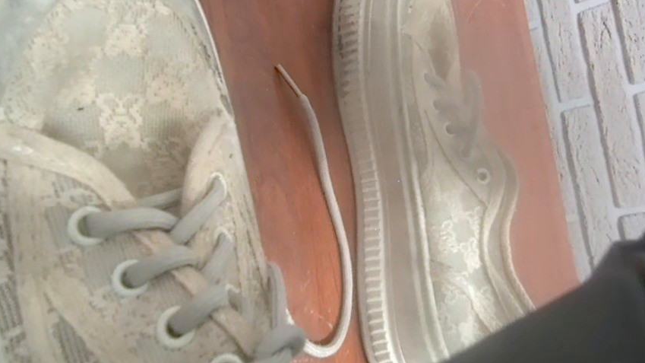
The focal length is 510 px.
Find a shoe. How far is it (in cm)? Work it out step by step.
Location: (437, 184)
Opposite edges: (353, 164), (499, 149)
Size in the image = √((499 − 353)² + (164 − 149)²) = 147 px
Actual size ≈ 8.2 cm
Distance from the camera = focal length × actual size / size in the image = 510 × 8.2 / 147 = 28.4 cm
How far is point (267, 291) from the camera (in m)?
0.148
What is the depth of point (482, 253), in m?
0.264
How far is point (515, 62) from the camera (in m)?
0.609
